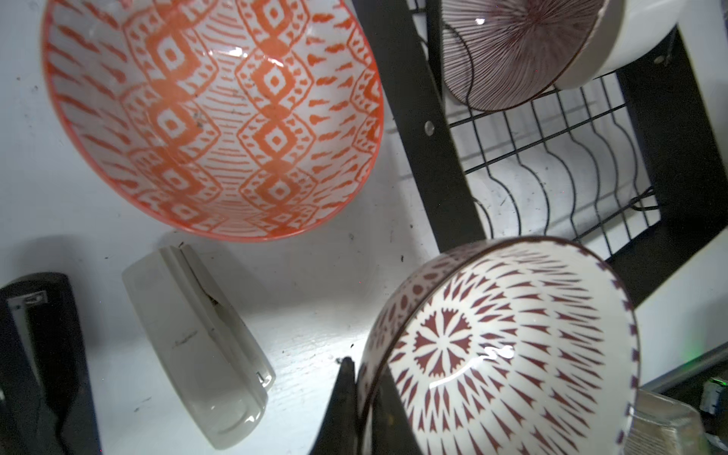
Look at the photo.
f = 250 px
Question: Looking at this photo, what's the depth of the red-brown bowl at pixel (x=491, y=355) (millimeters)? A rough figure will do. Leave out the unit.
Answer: 132

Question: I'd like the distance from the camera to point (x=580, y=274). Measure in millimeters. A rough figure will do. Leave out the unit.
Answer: 97

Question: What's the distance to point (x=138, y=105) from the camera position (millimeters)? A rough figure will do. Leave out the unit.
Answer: 109

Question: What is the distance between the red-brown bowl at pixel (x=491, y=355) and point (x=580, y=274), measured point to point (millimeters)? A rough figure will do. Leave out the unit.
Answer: 60

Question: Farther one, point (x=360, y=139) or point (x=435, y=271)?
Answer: point (x=360, y=139)

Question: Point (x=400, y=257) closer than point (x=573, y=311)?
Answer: no

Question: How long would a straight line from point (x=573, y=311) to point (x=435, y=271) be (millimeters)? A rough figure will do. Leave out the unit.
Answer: 77

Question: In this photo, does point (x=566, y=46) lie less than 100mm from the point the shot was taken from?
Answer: no

